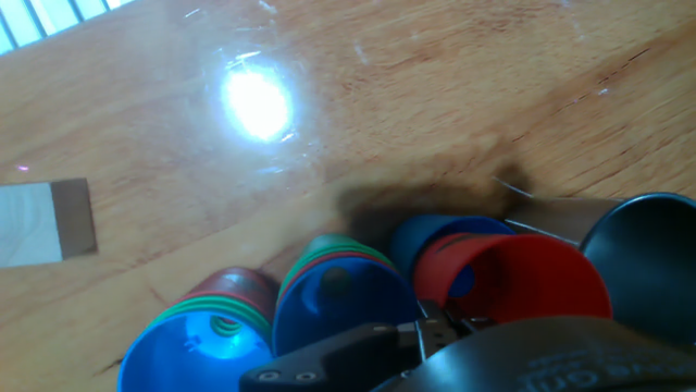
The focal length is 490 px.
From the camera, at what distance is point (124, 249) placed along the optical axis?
350 mm

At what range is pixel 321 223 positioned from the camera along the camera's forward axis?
0.36 m

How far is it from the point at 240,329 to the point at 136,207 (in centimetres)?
11.3

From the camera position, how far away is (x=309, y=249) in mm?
316

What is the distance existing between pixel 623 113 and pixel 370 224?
21.6cm

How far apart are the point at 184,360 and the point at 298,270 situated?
111 mm

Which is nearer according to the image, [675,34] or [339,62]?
[339,62]

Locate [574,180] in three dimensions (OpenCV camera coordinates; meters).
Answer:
(0.172, -0.014, 0.385)

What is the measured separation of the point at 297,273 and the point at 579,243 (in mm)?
149

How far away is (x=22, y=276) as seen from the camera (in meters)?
0.34

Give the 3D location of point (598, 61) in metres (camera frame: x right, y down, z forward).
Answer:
(0.186, -0.104, 0.378)

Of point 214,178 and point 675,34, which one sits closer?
point 214,178

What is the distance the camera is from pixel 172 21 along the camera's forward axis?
1.111ft

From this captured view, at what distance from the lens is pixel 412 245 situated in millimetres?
302

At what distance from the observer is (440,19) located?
0.36m

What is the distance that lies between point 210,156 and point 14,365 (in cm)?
20.3

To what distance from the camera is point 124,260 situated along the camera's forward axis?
0.35 meters

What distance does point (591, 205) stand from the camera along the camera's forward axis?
0.931ft

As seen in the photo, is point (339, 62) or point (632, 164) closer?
point (339, 62)

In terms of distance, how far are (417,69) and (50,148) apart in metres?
0.26

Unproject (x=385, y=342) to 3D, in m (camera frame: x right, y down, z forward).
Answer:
(0.009, 0.040, 0.137)
